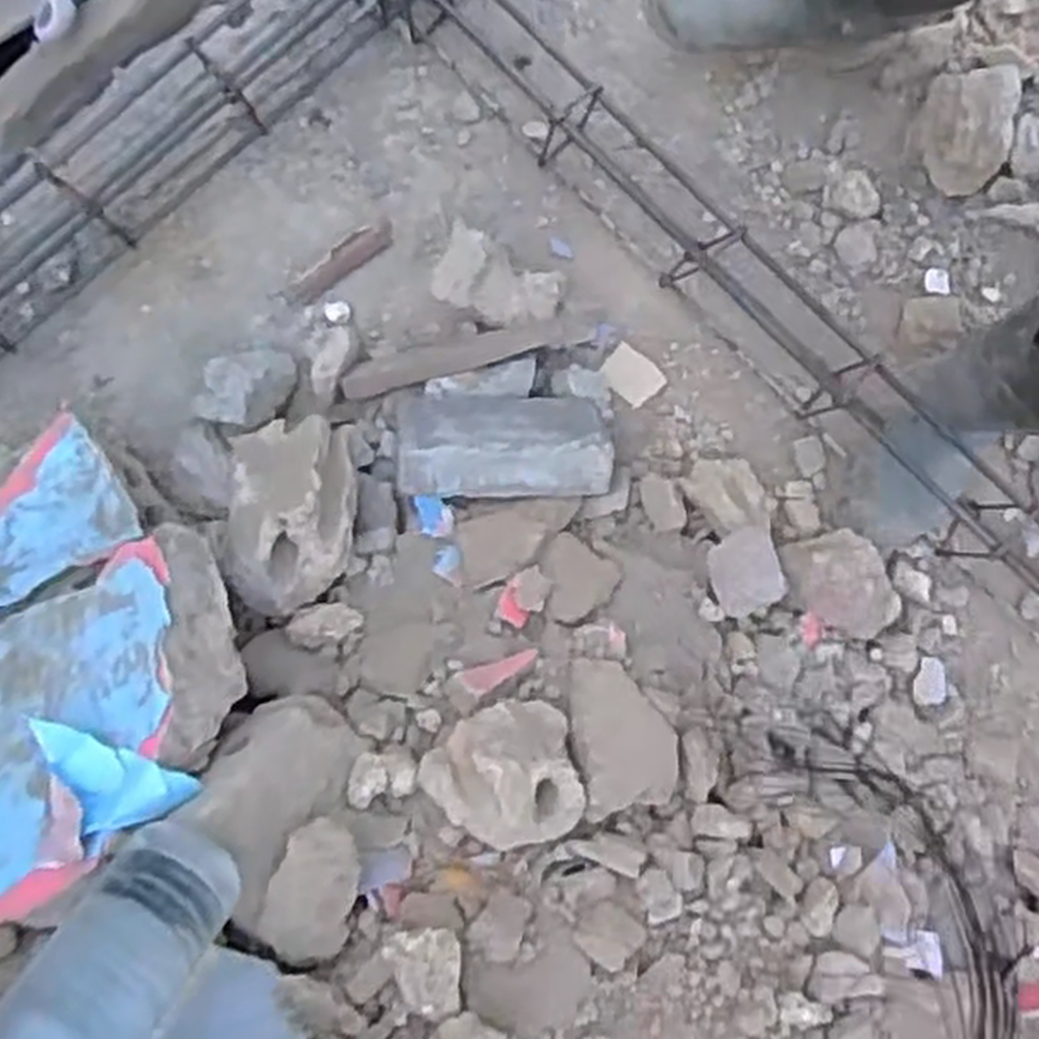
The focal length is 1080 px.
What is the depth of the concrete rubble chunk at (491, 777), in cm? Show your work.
Edges: (417, 780), (581, 781)
Actual size ≈ 13.4 cm
Apparent size = √((581 − 417)² + (781 − 780)²) = 164 px
Depth = focal length × actual size / apparent size = 1080 × 13.4 / 164 = 88.2 cm
